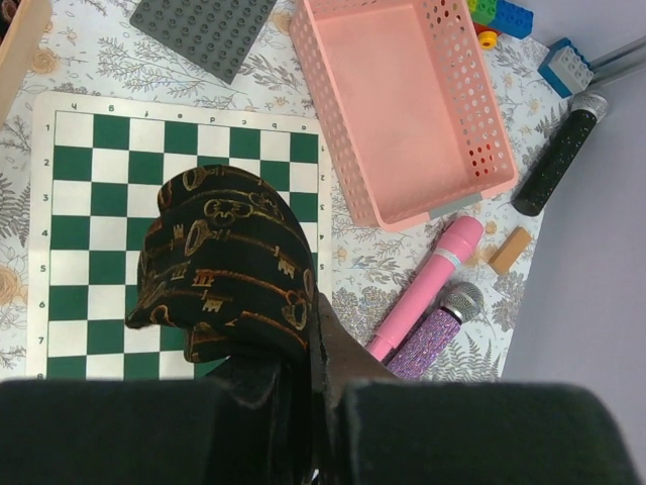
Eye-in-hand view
Operator: What is the depth value of pixel (111, 278) in millimeters? Roughly is fine. Reply in plain English.
Robot: The depth at pixel (111, 278) is 462 mm.
Operator: What is the depth value of pixel (188, 370) in millimeters? Roughly is fine. Reply in plain English.
Robot: The depth at pixel (188, 370) is 485 mm.
Operator: What is the depth value of pixel (307, 19) in millimeters? Roughly is fine. Reply in plain English.
Robot: The depth at pixel (307, 19) is 482 mm.
